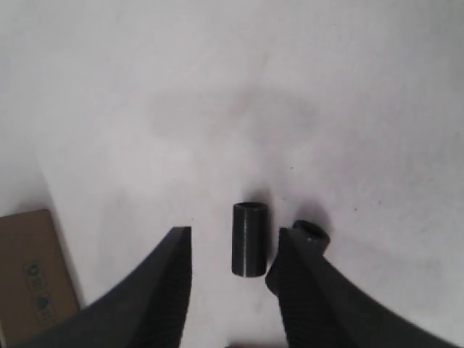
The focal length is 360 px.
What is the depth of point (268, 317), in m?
0.184
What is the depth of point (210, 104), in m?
0.190
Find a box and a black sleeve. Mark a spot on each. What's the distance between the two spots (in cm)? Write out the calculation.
Box: pixel (32, 275), depth ~ 23.6 cm
Black sleeve: pixel (251, 238), depth ~ 17.1 cm
Offset in the image plane ~ 14.4 cm
Depth offset = 23.6 - 17.1 = 6.5 cm
Distance = sqrt(offset in the image plane**2 + depth offset**2) = sqrt(14.4**2 + 6.5**2) = 15.8 cm
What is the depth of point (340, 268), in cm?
16.5
